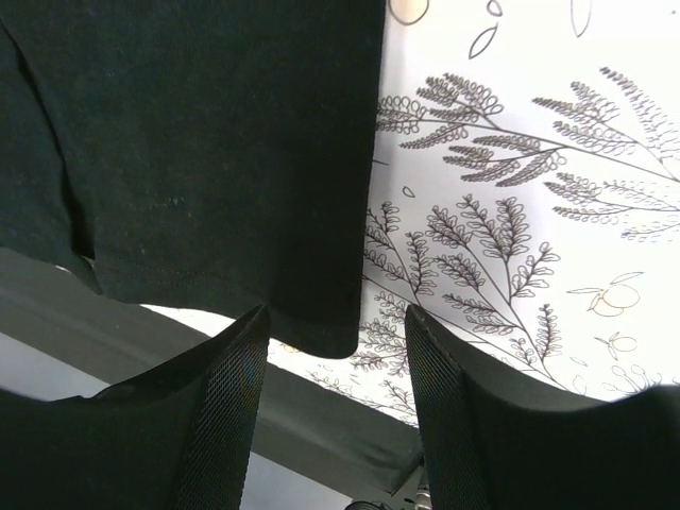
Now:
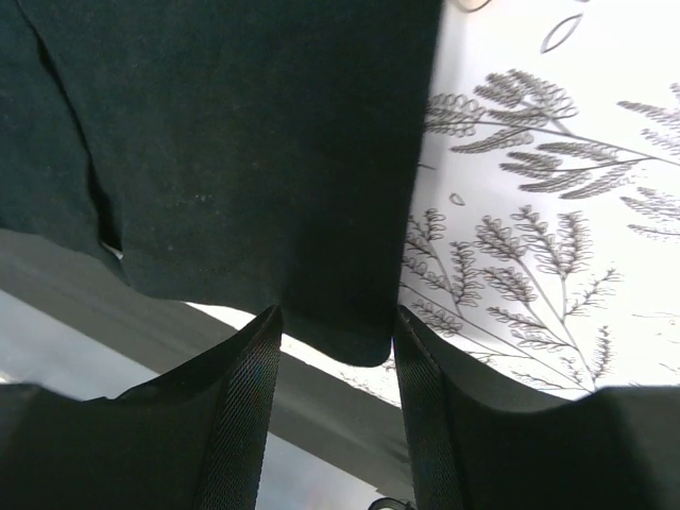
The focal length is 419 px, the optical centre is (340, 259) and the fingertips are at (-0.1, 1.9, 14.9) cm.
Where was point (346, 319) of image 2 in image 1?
[314, 314]
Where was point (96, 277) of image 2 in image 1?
[67, 292]
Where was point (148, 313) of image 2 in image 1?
[119, 327]
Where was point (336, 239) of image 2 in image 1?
[302, 235]
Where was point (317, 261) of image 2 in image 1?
[285, 258]
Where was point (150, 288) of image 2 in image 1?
[122, 293]
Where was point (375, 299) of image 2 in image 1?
[344, 292]
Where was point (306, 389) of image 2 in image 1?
[279, 395]
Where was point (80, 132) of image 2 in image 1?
[55, 140]
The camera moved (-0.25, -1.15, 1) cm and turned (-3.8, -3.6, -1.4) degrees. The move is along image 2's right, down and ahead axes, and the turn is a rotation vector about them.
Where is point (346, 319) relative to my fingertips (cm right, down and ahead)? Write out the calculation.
Same point in image 1: (314, 314)
Lens distortion: small
Corrected for the turn = (314, 314) rotated by (3.8, 3.6, 1.4) degrees = (339, 286)
Shift in y = 286 - 319 = -33 px
Pixels from centre = 286 - 259 = 27 px
Depth = (focal length * move down - pixels from centre * move ahead) / shift = (419 * (-1.15) - 27 * 1) / (-33) = (-481.85 - 27) / (-33) = -508.85 / (-33) = 15.4 cm
Right of the camera = (x - centre x) * depth / focal length = (346 - 340) * 15.4 / 419 = 0.2 cm
Down from the camera = (y - centre y) * depth / focal length = (319 - 259) * 15.4 / 419 = 2.2 cm
From the fingertips = (right, down, depth) - fingertips = (0.2, 2.2, 15.4) - (-0.1, 1.9, 14.9) = (0.3, 0.3, 0.5) cm
If I closed now, would that point be between the fingertips? yes
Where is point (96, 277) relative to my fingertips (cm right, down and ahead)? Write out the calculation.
Same point in image 1: (67, 292)
Lens distortion: small
Corrected for the turn = (67, 292) rotated by (3.8, 3.6, 1.4) degrees = (103, 257)
Shift in y = 257 - 277 = -20 px
Pixels from centre = 257 - 259 = -2 px
Depth = (focal length * move down - pixels from centre * move ahead) / shift = (419 * (-1.15) - (-2) * 1) / (-20) = (-481.85 - (-2)) / (-20) = -479.85 / (-20) = 24.0 cm
Right of the camera ~ -14.2 cm
Down from the camera ~ 1.0 cm
From the fingertips = (right, down, depth) - fingertips = (-14.2, 1.0, 24.0) - (-0.1, 1.9, 14.9) = (-14.1, -0.9, 9.1) cm
If I closed now, would that point be between the fingertips? no
